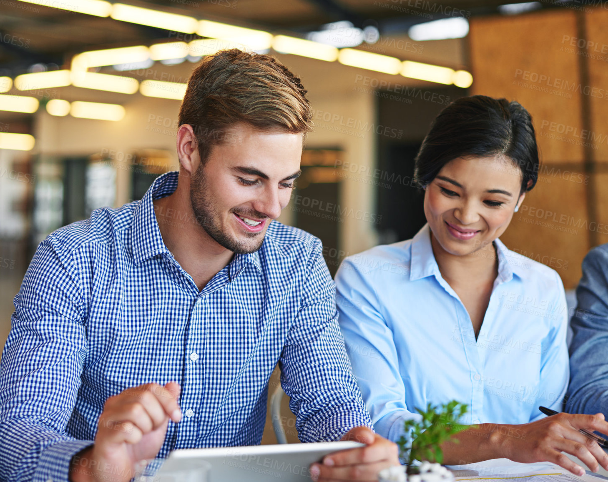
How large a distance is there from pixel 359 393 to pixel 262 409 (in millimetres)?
295

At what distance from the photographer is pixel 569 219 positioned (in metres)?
4.65

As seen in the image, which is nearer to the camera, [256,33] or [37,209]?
[256,33]

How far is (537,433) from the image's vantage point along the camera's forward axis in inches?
49.0

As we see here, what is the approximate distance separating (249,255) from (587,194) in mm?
3847

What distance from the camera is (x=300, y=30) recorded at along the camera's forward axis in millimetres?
7724

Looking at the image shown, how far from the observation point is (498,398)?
1675 millimetres

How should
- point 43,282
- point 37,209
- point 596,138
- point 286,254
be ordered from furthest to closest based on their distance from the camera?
1. point 37,209
2. point 596,138
3. point 286,254
4. point 43,282

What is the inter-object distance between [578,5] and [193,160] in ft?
16.9

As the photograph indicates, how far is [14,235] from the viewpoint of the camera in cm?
786

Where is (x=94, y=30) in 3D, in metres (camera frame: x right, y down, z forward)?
(-2.63, -2.64, 7.67)

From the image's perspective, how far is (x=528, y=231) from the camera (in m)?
4.71

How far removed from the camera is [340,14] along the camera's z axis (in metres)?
7.34

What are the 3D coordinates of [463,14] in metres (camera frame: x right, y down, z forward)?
(1.80, -2.55, 6.89)

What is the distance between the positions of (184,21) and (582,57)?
125 inches

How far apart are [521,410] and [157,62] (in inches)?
315

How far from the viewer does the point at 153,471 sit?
32.5 inches

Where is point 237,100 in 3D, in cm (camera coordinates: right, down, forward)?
(-16, -34, 145)

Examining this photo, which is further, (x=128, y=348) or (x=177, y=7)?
(x=177, y=7)

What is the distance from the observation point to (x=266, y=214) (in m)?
1.45

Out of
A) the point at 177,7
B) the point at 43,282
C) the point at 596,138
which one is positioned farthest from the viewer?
the point at 177,7

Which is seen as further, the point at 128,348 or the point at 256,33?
the point at 256,33

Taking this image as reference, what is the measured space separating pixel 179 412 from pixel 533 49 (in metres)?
4.85
